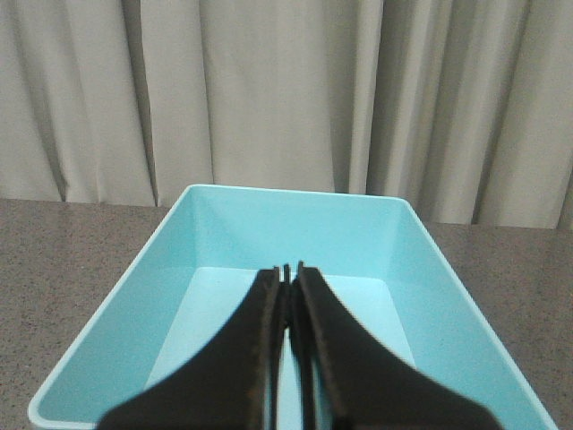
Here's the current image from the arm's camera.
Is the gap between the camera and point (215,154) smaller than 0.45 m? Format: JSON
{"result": false}
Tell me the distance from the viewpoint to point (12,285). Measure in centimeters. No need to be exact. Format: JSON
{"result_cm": 46}
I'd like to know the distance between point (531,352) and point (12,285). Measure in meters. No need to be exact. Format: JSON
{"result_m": 0.52}
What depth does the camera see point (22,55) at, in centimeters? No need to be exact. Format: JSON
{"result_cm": 61}
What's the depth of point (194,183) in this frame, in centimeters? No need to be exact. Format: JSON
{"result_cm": 65}
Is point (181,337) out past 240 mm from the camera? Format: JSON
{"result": true}
